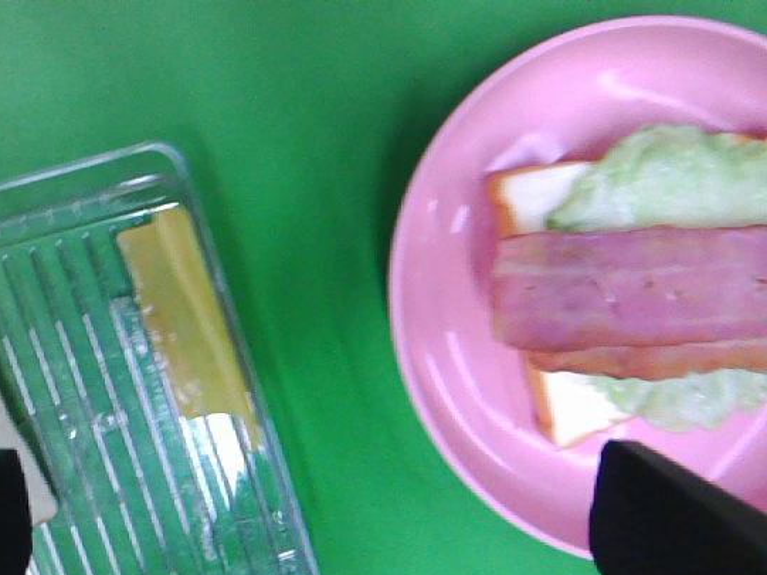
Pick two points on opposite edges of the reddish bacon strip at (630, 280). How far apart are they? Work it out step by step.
Actual size ~ 4.2 cm
Edges: (628, 231), (633, 345)
Apparent size = sqrt((633 - 628)**2 + (345 - 231)**2) = 114 px
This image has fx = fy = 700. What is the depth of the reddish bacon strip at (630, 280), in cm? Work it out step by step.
Depth = focal length * actual size / apparent size = 700 * 4.2 / 114 = 25.8 cm
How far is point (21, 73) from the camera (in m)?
0.273
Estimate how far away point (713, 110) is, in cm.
28.5
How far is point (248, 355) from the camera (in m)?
0.289
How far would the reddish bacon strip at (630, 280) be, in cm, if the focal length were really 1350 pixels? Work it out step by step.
Depth = focal length * actual size / apparent size = 1350 * 4.2 / 114 = 49.7 cm
